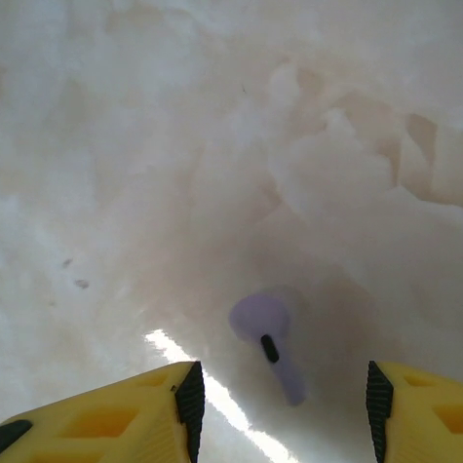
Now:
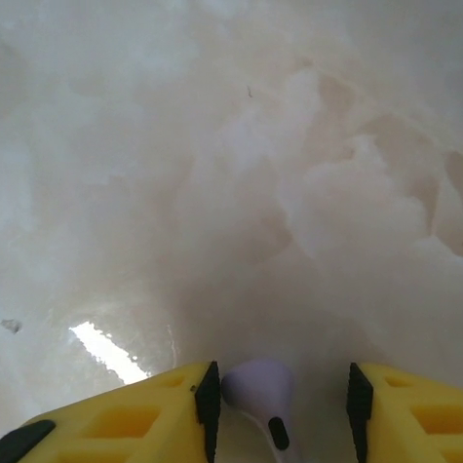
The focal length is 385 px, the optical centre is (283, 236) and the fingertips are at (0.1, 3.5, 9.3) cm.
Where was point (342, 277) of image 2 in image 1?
[325, 227]
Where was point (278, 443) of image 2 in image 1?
[271, 357]
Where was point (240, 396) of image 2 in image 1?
[241, 328]
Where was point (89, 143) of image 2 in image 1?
[130, 143]
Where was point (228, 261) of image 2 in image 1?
[233, 222]
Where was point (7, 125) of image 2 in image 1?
[75, 137]
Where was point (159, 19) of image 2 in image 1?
[175, 44]
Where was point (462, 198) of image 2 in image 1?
[422, 151]
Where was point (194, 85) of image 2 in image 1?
[202, 89]
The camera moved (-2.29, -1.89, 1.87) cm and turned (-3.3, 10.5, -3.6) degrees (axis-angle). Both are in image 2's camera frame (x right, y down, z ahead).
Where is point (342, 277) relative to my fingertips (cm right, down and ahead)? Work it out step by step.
In image 1: (325, 227)
Lens distortion: small
Without the rotation = (325, 227) rotated by (3.3, -10.5, 3.6) degrees = (255, 205)
Disparity in x = 255 - 342 = -87 px
Pixels from centre = 255 - 283 = -28 px
Depth = (focal length * move right - pixels from centre * move ahead) / disparity = (385 * (-2.29) - (-28) * 1.87) / (-87) = (-881.65 - (-52.36)) / (-87) = -829.29 / (-87) = 9.5 cm
Right of the camera = (x - centre x) * depth / focal length = (342 - 283) * 9.5 / 385 = 1.5 cm
Down from the camera = (y - centre y) * depth / focal length = (277 - 236) * 9.5 / 385 = 1.0 cm
Offset = (right, down, depth) - fingertips = (1.5, 1.0, 9.5) - (0.1, 3.5, 9.3) = (1.4, -2.5, 0.2) cm
If I closed now, would that point be between the fingertips? no
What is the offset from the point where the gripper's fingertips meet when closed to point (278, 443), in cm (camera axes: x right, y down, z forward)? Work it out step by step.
In image 1: (271, 357)
Lens distortion: small
Without the rotation = (271, 357) rotated by (3.3, -10.5, 3.6) degrees = (193, 332)
Disparity in y = 332 - 443 = -111 px
Pixels from centre = 332 - 236 = 96 px
Depth = (focal length * move down - pixels from centre * move ahead) / disparity = (385 * (-1.89) - 96 * 1.87) / (-111) = (-727.65 - 179.52) / (-111) = -907.17 / (-111) = 8.2 cm
Right of the camera = (x - centre x) * depth / focal length = (278 - 283) * 8.2 / 385 = -0.1 cm
Down from the camera = (y - centre y) * depth / focal length = (443 - 236) * 8.2 / 385 = 4.4 cm
Offset = (right, down, depth) - fingertips = (-0.1, 4.4, 8.2) - (0.1, 3.5, 9.3) = (-0.2, 0.9, -1.1) cm
If I closed now, would that point be between the fingertips? yes
